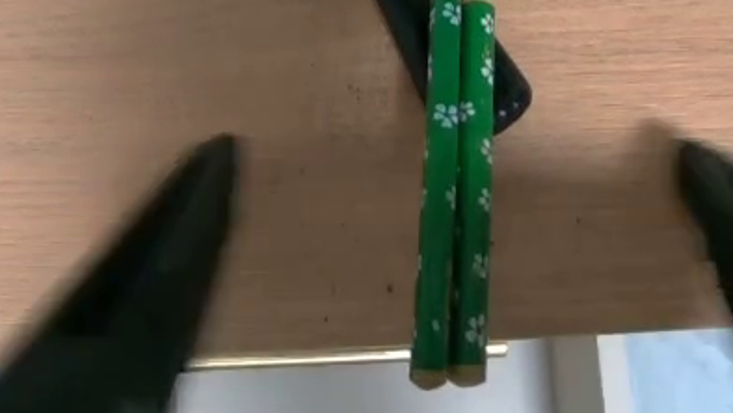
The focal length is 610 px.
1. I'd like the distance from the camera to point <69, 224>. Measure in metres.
Approximately 0.151 m.
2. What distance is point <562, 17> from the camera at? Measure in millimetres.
156 mm from the camera.
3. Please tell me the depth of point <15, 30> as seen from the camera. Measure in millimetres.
Estimated at 162 mm.
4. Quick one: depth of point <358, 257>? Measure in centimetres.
About 14.8 cm from the camera.
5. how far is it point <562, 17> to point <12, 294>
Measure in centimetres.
About 15.2 cm apart.
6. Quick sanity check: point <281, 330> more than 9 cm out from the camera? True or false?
true
